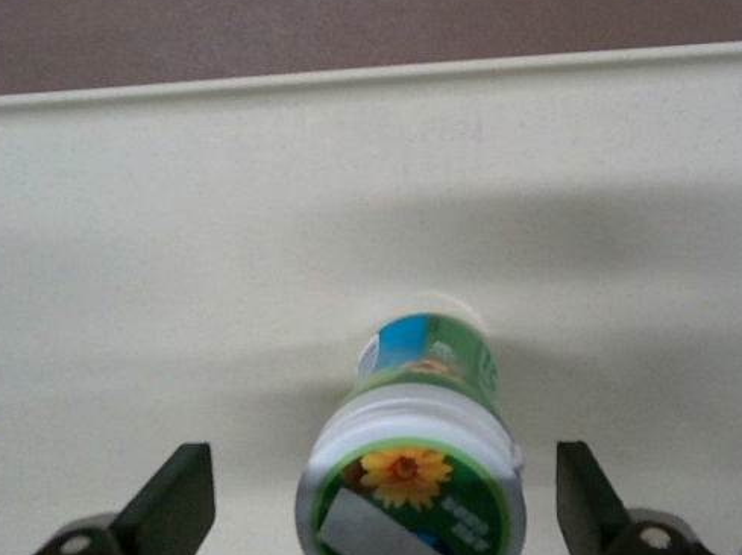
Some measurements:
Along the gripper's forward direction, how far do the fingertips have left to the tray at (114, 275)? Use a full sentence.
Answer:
For the fingertips to be even with the tray at (114, 275), the arm must advance 66 mm.
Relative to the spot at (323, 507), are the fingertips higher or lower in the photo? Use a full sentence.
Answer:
In the photo, the fingertips appear higher than the spot at (323, 507).
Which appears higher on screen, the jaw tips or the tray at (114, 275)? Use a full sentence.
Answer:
In the frame, the tray at (114, 275) appears higher than the jaw tips.
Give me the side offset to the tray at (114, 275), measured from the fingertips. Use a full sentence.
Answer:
I need to move sideways to line up with the tray at (114, 275), and the move is 106 mm left.
